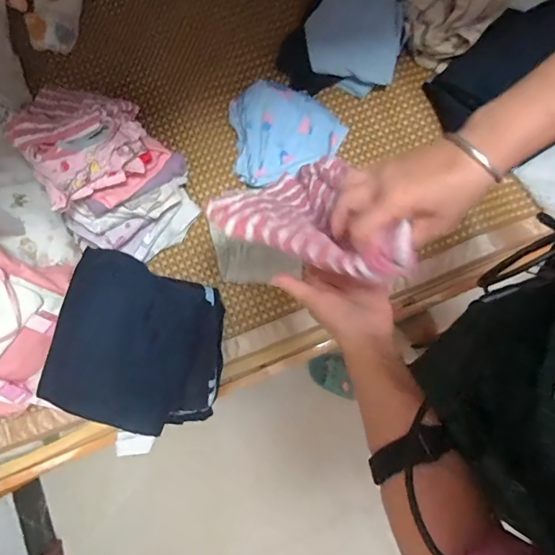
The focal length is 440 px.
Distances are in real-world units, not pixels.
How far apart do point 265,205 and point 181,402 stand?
0.314 m

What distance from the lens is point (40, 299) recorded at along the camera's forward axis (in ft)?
2.377

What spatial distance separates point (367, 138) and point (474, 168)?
0.659m

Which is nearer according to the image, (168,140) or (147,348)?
(147,348)

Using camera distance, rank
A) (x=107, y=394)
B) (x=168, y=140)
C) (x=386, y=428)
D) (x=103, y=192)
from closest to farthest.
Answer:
(x=386, y=428), (x=107, y=394), (x=103, y=192), (x=168, y=140)

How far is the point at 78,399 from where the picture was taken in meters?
0.564

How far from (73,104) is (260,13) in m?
0.525

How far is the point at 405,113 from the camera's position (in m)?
0.950

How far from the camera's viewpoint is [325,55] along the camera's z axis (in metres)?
0.889

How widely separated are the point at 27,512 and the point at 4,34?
1.141 metres

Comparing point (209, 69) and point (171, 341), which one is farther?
point (209, 69)

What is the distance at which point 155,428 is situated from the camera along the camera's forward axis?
1.965 ft

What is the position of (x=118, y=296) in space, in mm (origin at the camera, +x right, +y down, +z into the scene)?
(-224, 26, 607)

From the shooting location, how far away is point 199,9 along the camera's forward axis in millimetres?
988

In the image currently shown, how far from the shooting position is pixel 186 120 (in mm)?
937

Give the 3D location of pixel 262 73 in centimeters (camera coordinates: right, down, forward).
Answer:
(-3.5, -47.3, 97.8)

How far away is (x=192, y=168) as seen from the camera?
92.0 cm

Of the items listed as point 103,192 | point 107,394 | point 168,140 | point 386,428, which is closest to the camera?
point 386,428

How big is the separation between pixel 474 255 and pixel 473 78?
0.381m

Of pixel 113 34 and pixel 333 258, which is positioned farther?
pixel 113 34

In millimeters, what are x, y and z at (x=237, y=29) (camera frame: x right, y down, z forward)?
(-95, -582, 985)

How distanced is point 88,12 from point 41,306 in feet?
2.356

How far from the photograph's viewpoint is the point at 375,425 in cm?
40.2
